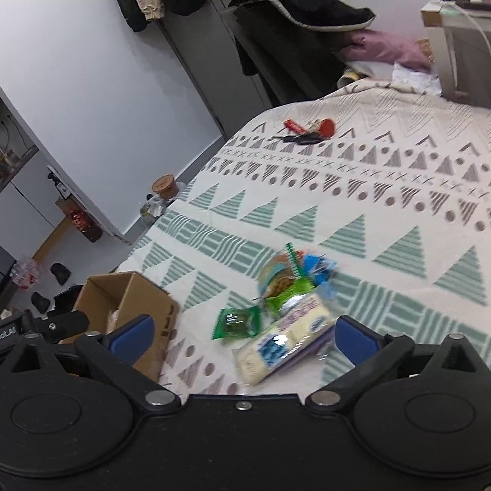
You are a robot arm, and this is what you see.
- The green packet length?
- 2 inches
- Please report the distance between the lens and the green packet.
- 13 inches
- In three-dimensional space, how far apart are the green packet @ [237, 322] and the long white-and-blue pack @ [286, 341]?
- 3 inches
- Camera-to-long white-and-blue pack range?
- 10 inches
